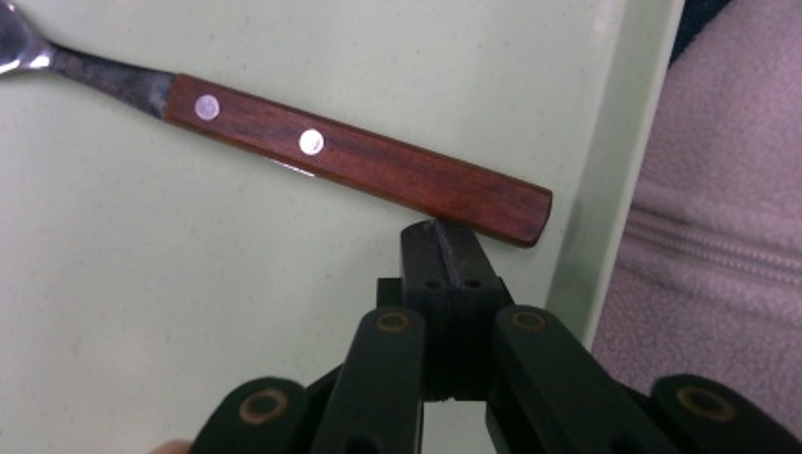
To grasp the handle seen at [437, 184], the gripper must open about 0.015 m.
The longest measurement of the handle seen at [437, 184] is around 0.109 m.
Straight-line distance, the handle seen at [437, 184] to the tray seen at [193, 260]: 0.076 m.
